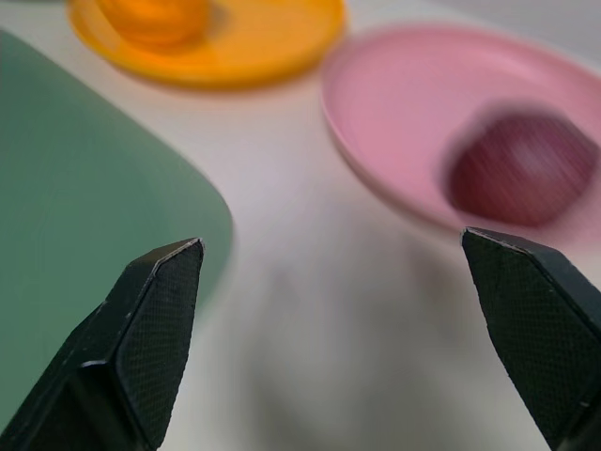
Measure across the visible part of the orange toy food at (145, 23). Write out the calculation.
Physical size ≈ 6.7 cm
Endpoints: (110, 23), (207, 23)
Size in the image = 207 − 110 = 97 px
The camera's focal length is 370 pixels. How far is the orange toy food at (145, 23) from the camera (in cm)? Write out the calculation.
Depth = focal length × physical size / size in the image = 370 × 6.7 / 97 = 25.6 cm
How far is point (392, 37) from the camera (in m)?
0.277
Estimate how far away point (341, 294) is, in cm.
16.4
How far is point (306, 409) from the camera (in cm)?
13.4
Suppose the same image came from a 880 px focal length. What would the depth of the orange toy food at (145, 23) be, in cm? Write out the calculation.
Depth = focal length × physical size / size in the image = 880 × 6.7 / 97 = 60.8 cm
